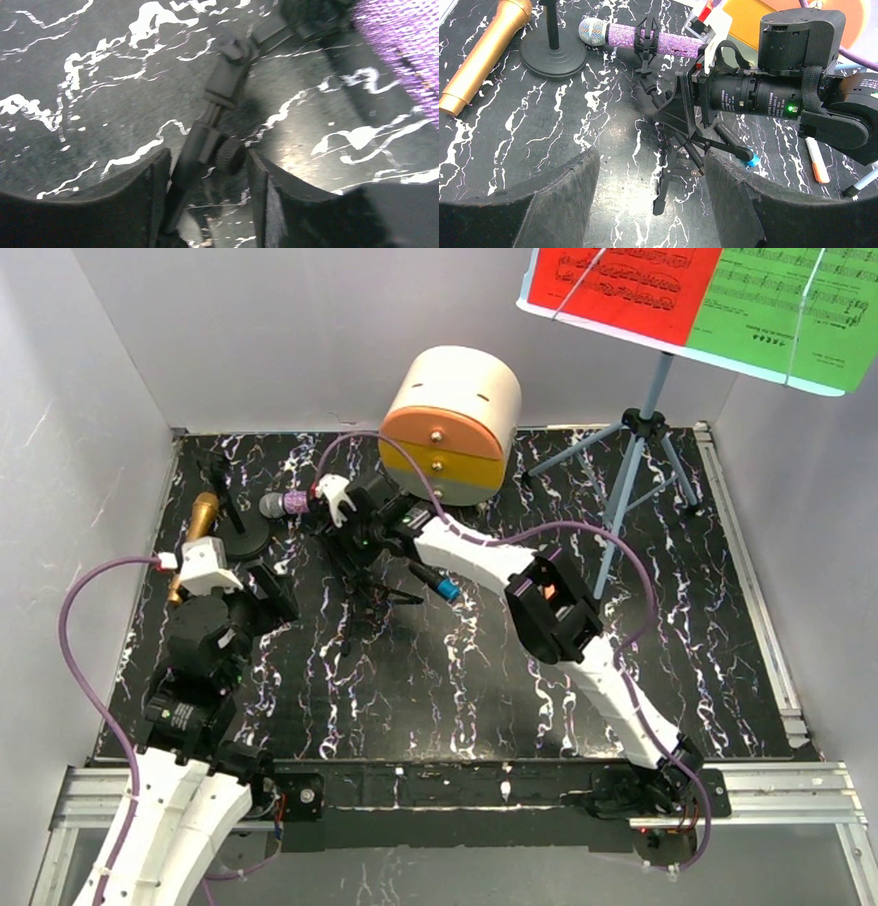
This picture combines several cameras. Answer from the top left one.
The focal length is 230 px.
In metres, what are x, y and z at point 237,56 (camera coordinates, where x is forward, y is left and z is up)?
(0.125, -0.010, 0.039)

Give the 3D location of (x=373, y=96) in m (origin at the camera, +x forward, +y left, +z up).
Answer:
(0.160, -0.110, 0.021)

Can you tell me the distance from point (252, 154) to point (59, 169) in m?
0.18

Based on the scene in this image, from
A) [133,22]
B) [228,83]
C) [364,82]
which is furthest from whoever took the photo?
[133,22]

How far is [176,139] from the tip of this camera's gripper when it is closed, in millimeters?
42

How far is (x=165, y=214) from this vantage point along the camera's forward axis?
0.447ft

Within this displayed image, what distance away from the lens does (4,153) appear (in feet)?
0.67

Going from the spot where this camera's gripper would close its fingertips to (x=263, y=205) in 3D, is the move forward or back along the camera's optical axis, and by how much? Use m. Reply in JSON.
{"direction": "back", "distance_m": 0.056}

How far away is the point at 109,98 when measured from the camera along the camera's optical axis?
18.8 cm

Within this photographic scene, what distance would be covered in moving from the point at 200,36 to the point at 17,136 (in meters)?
0.19

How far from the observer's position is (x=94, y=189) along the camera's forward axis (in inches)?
3.20

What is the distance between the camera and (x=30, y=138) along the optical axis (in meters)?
0.20

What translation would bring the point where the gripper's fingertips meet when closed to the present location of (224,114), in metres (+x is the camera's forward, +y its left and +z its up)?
(0.025, -0.012, 0.027)

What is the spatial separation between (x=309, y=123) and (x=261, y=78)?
49mm

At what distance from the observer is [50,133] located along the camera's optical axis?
19.7cm

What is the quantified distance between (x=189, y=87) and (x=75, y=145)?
0.11 meters

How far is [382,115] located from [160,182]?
0.16 meters

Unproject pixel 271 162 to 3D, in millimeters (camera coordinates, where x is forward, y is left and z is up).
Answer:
(111, -25, -18)

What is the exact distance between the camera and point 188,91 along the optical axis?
0.18 metres

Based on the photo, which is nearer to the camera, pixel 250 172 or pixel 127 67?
pixel 250 172

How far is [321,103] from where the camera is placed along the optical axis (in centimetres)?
16.5

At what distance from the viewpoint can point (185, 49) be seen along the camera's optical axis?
17.8cm

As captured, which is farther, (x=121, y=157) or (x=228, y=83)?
(x=121, y=157)

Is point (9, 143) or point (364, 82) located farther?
point (9, 143)

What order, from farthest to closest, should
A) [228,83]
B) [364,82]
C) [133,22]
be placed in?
[133,22]
[364,82]
[228,83]

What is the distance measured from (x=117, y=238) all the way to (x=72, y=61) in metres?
0.18

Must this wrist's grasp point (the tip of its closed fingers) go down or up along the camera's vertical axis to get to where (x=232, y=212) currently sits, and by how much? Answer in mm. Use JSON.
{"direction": "down", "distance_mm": 50}
